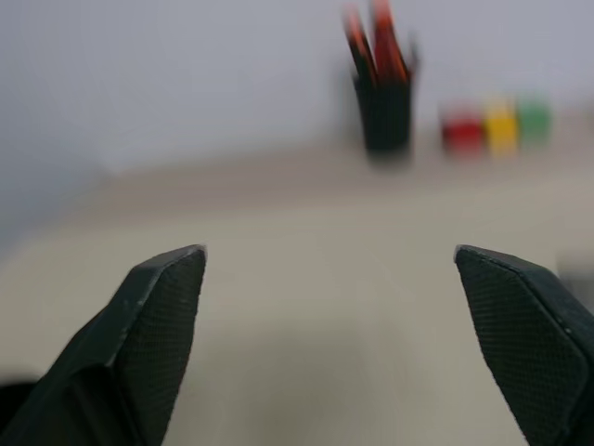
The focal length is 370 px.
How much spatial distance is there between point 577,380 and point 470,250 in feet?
0.137

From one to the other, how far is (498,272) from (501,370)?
0.072 feet

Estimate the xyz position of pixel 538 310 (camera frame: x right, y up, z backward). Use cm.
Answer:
(4.5, -1.6, -6.7)

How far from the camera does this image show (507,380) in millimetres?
79

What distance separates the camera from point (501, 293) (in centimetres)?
8.0

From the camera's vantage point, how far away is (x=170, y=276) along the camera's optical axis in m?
0.078

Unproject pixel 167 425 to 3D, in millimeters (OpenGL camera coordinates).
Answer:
(-26, -41, -73)

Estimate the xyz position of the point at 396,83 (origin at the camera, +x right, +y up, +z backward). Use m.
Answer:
(0.115, 0.163, -0.423)

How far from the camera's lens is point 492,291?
8.4cm

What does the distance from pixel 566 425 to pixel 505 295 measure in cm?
2.5

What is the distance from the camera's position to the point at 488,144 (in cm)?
46.0

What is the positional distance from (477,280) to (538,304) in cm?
2.5

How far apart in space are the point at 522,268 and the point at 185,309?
0.075 m

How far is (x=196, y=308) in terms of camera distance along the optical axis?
0.097 meters

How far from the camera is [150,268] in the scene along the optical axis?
0.247ft

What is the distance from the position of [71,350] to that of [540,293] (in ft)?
0.276

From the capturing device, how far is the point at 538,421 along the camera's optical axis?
0.068 metres

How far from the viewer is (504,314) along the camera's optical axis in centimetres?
7.9
